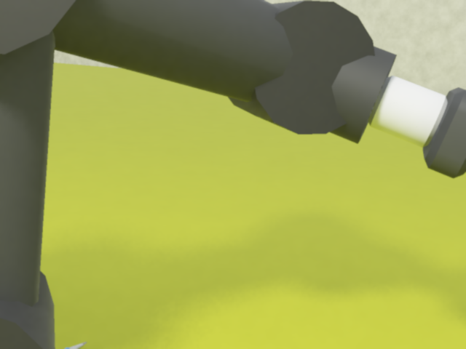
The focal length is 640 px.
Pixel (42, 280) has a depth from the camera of 388 mm.
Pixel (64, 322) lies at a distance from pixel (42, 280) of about 235 mm.
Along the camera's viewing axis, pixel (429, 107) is 440 mm out.
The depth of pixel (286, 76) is 427 mm.
